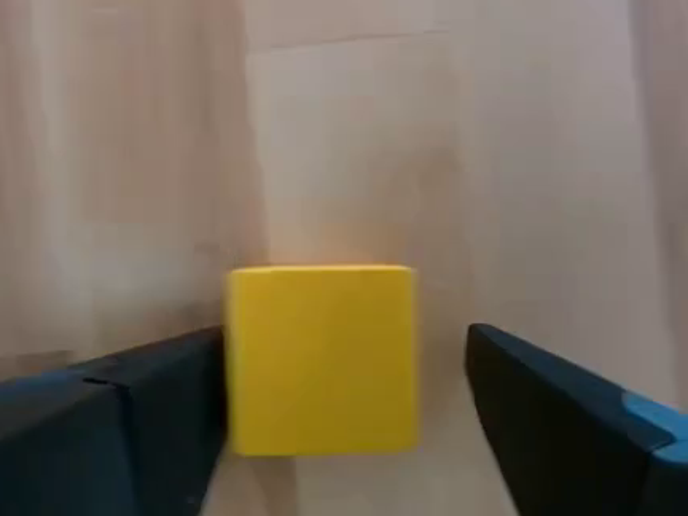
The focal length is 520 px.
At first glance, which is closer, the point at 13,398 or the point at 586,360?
the point at 13,398

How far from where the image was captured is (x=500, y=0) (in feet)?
0.386

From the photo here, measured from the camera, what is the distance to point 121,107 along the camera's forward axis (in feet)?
0.348

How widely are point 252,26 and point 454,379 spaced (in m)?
0.089

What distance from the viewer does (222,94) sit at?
0.109 meters

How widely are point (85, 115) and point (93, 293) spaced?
1.49 inches

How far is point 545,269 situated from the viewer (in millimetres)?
119

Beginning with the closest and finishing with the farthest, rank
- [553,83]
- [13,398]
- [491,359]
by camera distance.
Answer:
[13,398] → [491,359] → [553,83]

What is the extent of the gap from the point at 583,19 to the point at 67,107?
0.379ft

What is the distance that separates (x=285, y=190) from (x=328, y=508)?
0.229 feet

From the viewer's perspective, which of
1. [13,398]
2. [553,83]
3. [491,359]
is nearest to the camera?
[13,398]

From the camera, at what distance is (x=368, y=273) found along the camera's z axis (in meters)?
0.081

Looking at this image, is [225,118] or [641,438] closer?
[641,438]

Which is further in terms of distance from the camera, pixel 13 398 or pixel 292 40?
pixel 292 40

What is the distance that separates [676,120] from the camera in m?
0.123

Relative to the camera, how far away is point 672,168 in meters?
0.123

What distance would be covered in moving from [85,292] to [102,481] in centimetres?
6.1

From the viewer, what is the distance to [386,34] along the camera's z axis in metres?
0.114

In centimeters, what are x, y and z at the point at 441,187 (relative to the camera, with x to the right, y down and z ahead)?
(2.1, -1.6, 11.5)

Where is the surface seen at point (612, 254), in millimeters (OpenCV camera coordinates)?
(60, -1, 121)

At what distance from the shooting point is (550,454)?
0.257ft

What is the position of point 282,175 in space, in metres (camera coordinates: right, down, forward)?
(-0.013, -0.018, 0.111)
